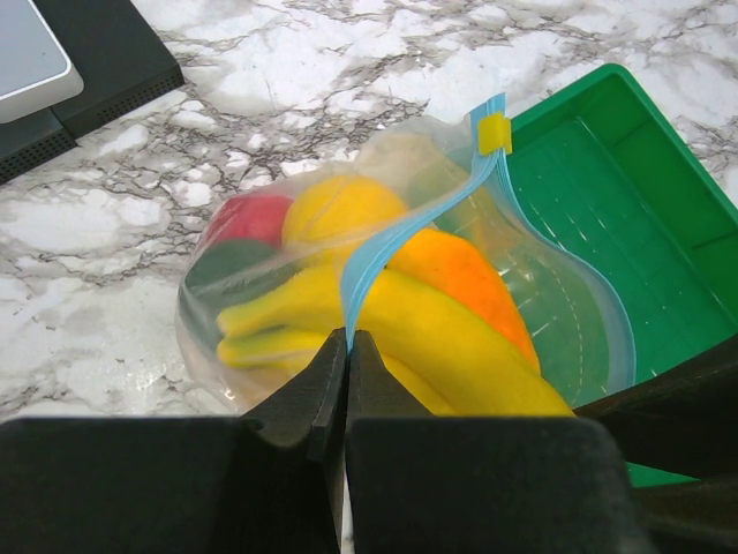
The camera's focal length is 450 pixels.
**Find the depth of point column 191, row 377. Measure in inches. Digits only.**
13.1

**Is point column 419, row 372 nearer to the point the photo was taken from than point column 147, row 163?**
yes

**Can you tell if point column 27, row 181 is closer to the camera than point column 415, row 54?**
yes

**what is distance of point column 77, row 233 to the camera
Measure in inches. Digits only.**
13.4

**What is the distance between point column 77, row 233 and point column 419, row 372, measured point to point (inches)? Digits only.**
11.7

**Estimate how far from the lens point column 388, row 314 is. Measure in inches. Digits only.**
7.5

